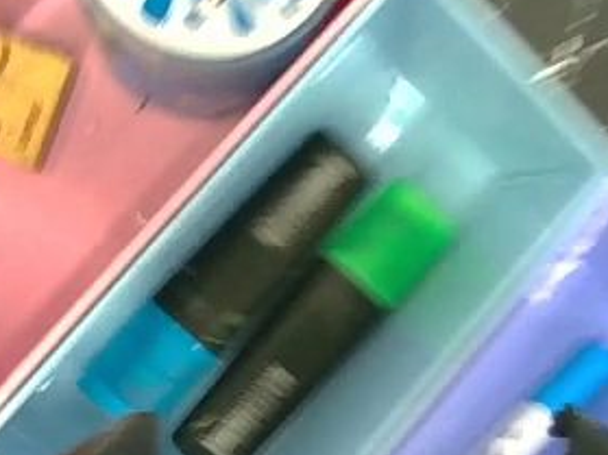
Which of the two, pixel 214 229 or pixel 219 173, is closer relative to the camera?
pixel 219 173

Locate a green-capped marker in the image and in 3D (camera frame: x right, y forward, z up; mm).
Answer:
[312,327], at (3, 254, -30)

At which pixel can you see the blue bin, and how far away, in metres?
[497, 120], 0.243 metres

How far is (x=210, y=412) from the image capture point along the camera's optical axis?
0.251 metres

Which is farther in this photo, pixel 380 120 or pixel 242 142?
pixel 380 120

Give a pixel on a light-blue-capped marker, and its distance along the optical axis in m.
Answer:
(227, 284), 0.251 m

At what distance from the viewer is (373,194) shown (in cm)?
27.3

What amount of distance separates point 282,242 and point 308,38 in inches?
2.76

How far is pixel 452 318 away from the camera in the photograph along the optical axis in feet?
0.731

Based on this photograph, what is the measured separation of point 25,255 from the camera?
255mm

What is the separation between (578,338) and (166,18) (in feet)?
0.571

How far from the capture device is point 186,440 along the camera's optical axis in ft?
0.824

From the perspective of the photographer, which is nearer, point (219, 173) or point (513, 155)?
point (219, 173)

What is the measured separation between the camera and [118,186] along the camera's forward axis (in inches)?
10.24

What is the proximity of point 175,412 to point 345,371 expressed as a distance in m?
0.053

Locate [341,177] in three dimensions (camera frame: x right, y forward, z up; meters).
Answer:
(0.011, 0.260, 0.015)

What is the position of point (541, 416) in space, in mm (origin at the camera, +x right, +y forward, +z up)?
(78, 271, -62)

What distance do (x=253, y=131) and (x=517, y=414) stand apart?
140mm

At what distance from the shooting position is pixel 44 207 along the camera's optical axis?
10.11 inches

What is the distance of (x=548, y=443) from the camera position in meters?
0.278
